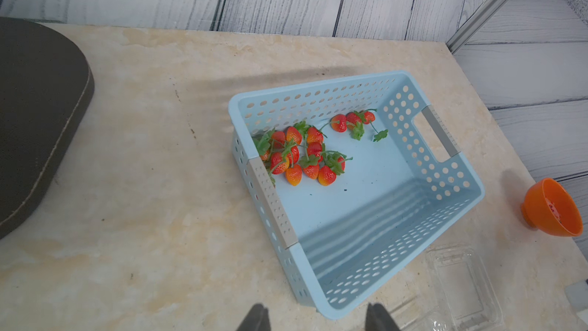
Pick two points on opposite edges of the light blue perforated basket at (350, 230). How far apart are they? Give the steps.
True size ≈ 20.6 cm
Edge pixels: (318, 81), (401, 268)
Size in the image = √((401 − 318)² + (268 − 81)²) = 205 px
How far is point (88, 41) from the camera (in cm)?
28.3
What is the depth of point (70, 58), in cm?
24.7
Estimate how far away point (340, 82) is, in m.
0.311
